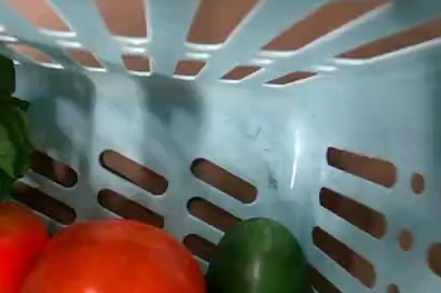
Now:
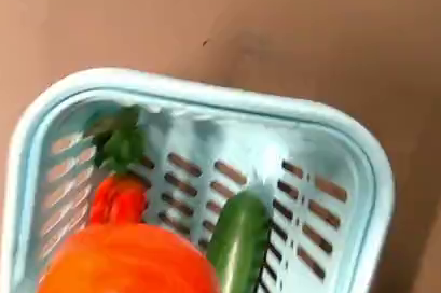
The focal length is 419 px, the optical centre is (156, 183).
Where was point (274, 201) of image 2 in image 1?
[316, 234]
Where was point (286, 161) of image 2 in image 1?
[334, 148]
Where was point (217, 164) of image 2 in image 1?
[195, 165]
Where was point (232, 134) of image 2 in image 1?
[218, 102]
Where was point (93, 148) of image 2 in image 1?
out of view
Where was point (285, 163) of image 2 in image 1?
[332, 153]
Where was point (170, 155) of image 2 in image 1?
[104, 155]
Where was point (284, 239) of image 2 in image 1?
out of view
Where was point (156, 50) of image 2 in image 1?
out of view
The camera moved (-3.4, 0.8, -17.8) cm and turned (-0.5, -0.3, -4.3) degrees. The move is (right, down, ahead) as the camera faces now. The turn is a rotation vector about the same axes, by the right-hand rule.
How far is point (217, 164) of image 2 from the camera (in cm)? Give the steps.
Match in image 1: (195, 165)
Lens distortion: small
Corrected for the turn = (195, 165) rotated by (0.5, 0.3, 4.3) degrees = (199, 164)
Disparity in x = 199 - 217 = -18 px
Pixels from centre = 199 - 156 = 43 px
Depth = (focal length × move right - pixels from centre × move ahead) / disparity = (419 × (-3.4) - 43 × (-17.8)) / (-18) = (-1424.6 - (-765.4)) / (-18) = -659.2 / (-18) = 36.6 cm
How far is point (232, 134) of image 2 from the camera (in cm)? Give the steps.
Match in image 1: (218, 102)
Lens distortion: small
Corrected for the turn = (218, 102) rotated by (0.5, 0.3, 4.3) degrees = (226, 103)
Disparity in y = 103 - 134 = -31 px
Pixels from centre = 103 - 183 = -80 px
Depth = (focal length × move down - pixels from centre × move ahead) / disparity = (419 × 0.8 - (-80) × (-17.8)) / (-31) = (335.2 - 1424) / (-31) = -1088.8 / (-31) = 35.1 cm
